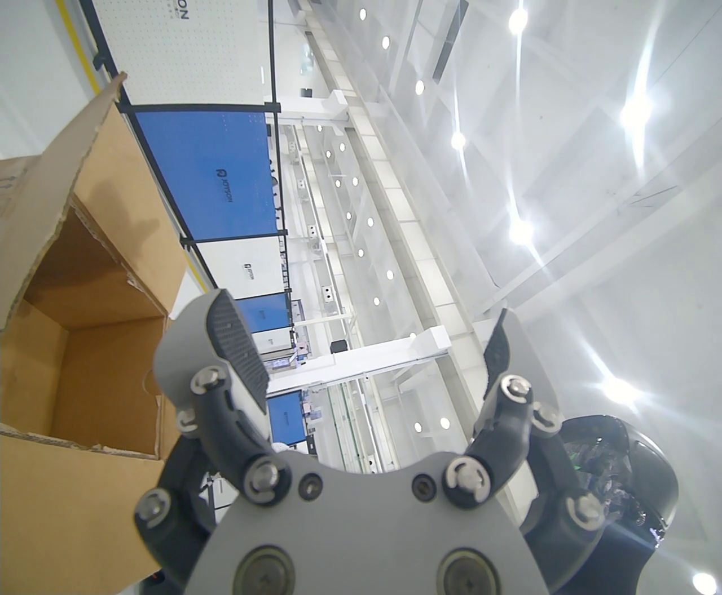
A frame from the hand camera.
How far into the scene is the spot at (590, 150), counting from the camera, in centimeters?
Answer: The camera is 305.9 centimeters from the spot at (590, 150).
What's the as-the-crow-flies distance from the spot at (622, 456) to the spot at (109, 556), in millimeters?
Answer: 603 millimeters or so.
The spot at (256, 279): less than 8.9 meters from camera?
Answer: Yes.
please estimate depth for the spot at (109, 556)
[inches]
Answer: Around 7.0 inches.
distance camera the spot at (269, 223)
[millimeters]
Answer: Approximately 3071 millimeters.
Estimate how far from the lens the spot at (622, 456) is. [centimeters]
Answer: About 36.4 centimeters from the camera.
